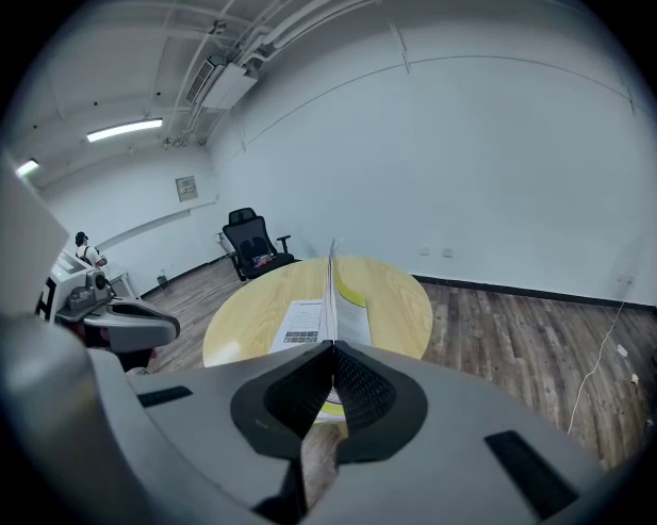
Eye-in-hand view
Depth to pixel [228, 168], please. (in cm)

279 cm

Depth to pixel [197, 334], please. (in cm)

134 cm

Could you estimate how far pixel [270, 317] is from the camera, in cm?

38 cm

Pixel [246, 295] — depth, in cm?

50 cm

is pixel [442, 225] nearer to camera compared to pixel [306, 190]
Return a boolean.

true

Tell me the distance from the viewpoint to pixel [403, 150]. (in cm)

119 cm

Not the pixel distance, the real one: how far is pixel [442, 225] from pixel [246, 295], in cm?

158 cm

